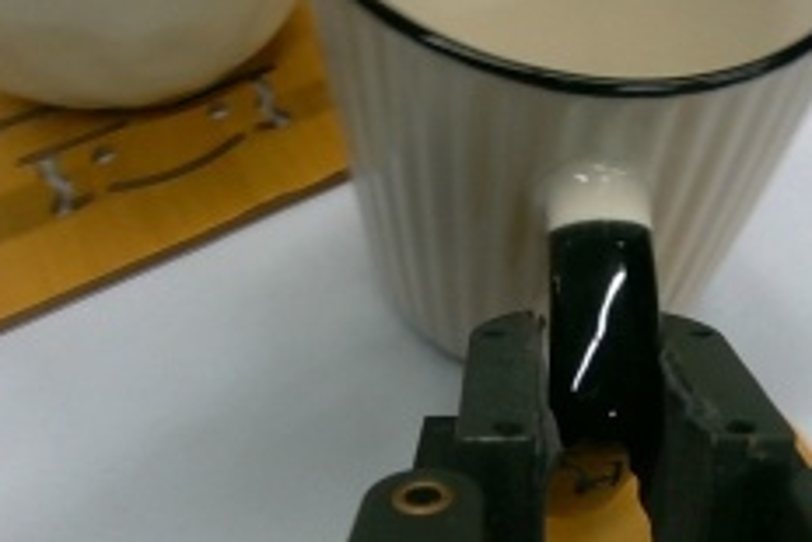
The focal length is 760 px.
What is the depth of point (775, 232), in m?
0.200
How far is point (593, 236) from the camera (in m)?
0.092
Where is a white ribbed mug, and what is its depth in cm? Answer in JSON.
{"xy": [568, 40], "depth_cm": 15.6}
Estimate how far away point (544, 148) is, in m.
0.093
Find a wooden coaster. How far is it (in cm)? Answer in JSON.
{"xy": [29, 197], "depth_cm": 18.7}
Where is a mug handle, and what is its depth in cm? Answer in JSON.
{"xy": [603, 271], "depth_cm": 9.0}
